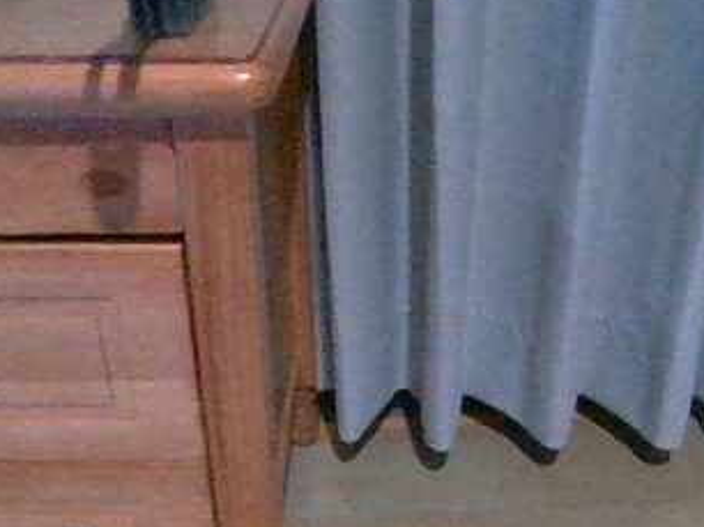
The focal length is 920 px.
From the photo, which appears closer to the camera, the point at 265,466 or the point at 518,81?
the point at 265,466

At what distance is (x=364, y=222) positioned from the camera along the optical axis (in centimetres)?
84.7

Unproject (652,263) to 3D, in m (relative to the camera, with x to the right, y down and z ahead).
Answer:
(0.286, 0.000, 0.865)

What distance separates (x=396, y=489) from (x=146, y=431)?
1.553ft

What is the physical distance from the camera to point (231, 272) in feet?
1.70

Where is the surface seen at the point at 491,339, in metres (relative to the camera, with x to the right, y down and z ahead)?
(0.138, 0.076, 0.898)

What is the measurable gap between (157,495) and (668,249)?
0.52 m

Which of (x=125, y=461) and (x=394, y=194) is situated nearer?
(x=125, y=461)

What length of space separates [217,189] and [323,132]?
334 mm

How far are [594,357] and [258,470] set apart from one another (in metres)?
0.46

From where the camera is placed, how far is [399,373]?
0.92m

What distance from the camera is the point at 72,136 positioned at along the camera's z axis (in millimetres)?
507

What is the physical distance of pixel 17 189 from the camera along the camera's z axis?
0.52 m

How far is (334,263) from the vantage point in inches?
33.78

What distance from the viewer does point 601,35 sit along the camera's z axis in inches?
29.98

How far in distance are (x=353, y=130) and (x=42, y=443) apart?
15.12 inches

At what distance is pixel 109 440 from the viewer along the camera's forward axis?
57.3 cm

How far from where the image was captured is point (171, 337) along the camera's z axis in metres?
0.54

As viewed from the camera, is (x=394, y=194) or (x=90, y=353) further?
(x=394, y=194)

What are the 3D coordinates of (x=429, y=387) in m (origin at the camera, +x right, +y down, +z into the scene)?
(0.075, 0.122, 0.885)

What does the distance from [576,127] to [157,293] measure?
1.408ft
